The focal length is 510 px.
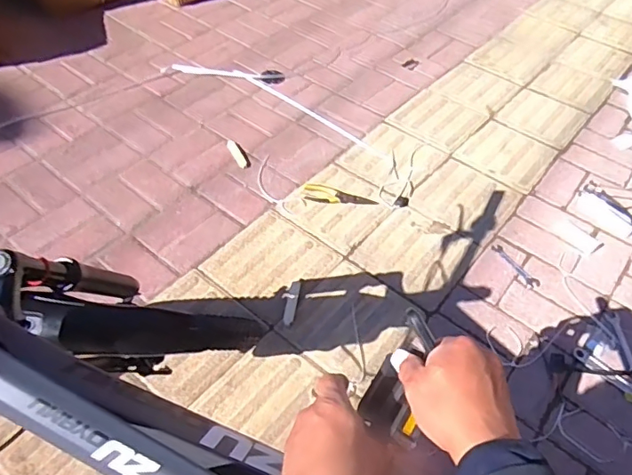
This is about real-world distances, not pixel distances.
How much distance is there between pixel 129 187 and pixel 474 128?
0.993 metres

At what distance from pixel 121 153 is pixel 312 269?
64.3cm

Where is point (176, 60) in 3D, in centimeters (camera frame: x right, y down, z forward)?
(-44.9, -57.6, 167.3)

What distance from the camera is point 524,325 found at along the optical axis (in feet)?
3.565

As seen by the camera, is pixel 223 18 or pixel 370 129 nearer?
pixel 370 129

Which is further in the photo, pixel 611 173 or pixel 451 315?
pixel 611 173

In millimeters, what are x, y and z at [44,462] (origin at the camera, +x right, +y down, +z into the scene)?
(-465, 389, 926)

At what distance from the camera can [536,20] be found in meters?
1.889

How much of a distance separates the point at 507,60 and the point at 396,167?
0.703 metres

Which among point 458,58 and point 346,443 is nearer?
point 346,443

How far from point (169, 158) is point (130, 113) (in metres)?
0.234

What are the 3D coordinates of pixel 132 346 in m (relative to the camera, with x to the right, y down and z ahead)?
(-0.223, 0.132, 0.642)

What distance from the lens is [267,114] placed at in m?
1.522

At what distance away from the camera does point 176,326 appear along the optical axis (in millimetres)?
667

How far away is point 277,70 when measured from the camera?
5.440 feet

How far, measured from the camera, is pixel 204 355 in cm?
103.7

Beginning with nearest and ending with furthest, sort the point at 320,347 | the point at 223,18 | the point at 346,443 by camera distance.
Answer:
the point at 346,443, the point at 320,347, the point at 223,18

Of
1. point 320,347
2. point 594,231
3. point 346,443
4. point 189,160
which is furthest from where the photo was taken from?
point 189,160

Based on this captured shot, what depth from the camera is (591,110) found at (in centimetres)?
155.3

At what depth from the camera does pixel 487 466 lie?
1.129ft

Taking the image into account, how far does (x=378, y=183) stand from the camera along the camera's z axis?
1.354m

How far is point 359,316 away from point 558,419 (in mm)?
440

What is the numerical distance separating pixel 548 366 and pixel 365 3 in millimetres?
1526
